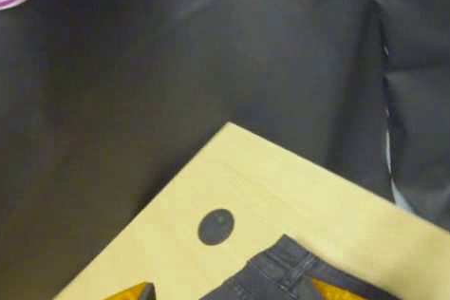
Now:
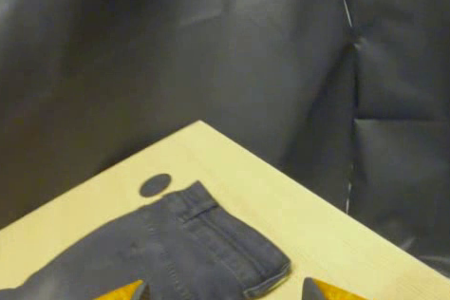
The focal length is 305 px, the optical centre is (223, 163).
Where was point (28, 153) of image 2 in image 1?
[55, 221]
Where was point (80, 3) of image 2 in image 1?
[37, 31]
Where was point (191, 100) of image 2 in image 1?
[213, 103]
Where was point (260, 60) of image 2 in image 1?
[281, 37]
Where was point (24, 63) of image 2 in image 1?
[4, 126]
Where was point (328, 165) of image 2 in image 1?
[368, 129]
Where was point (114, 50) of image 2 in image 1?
[108, 74]
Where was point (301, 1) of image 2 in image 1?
out of view
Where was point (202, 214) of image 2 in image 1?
[307, 266]
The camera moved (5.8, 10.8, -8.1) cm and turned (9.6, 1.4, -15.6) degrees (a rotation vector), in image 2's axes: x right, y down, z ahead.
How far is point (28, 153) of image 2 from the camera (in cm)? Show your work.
Same point in image 1: (55, 221)
Lens distortion: too large to triangulate
Estimated depth ~ 45.3 cm
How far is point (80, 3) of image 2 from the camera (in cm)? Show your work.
Same point in image 1: (37, 31)
Lens distortion: too large to triangulate
Estimated depth ~ 38.8 cm
